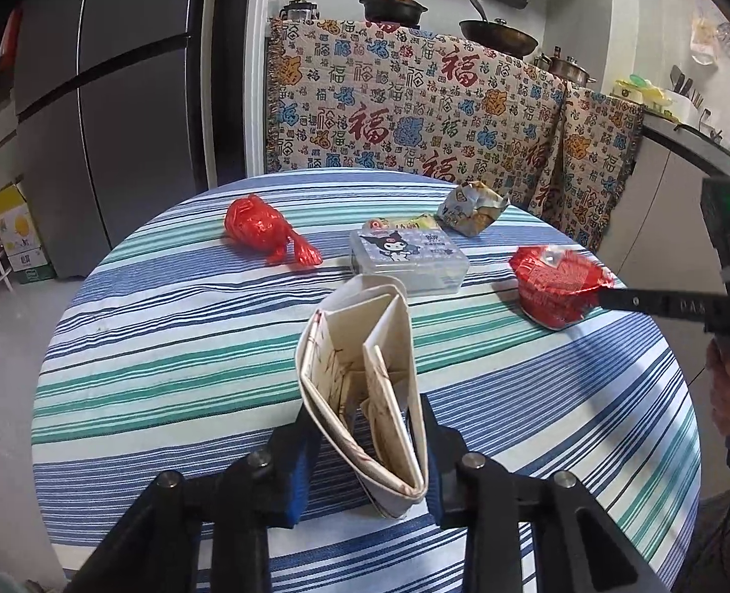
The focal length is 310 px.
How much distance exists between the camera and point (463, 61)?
26.72 inches

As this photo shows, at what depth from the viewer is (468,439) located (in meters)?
0.145

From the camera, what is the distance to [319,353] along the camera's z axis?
3.90 inches

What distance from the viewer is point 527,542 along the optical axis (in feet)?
0.322

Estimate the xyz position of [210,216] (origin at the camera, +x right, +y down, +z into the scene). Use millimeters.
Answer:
(-172, -91, 308)

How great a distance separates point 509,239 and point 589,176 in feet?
2.410

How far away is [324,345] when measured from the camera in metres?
0.106

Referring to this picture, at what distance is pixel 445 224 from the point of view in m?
0.349

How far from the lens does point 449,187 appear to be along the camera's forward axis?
47.1 cm

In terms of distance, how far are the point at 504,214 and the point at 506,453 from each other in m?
0.372

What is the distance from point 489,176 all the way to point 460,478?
1070 millimetres

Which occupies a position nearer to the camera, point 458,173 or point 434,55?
point 434,55

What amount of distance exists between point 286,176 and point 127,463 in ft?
1.370

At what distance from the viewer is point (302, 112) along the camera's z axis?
74.6 cm

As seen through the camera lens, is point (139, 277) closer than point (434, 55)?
Yes

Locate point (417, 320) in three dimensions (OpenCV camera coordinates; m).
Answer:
(0.036, 0.017, 0.214)

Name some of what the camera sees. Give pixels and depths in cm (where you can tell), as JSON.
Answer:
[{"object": "red plastic bag", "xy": [262, 228], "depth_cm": 24.0}, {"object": "cartoon label", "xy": [408, 258], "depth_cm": 21.9}, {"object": "grey fridge", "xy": [117, 109]}, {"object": "patterned cloth", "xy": [421, 115], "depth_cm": 79.2}, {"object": "folded white paper box", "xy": [365, 372]}, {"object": "striped table", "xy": [168, 332], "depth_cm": 17.8}]

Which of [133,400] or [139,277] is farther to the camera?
[139,277]
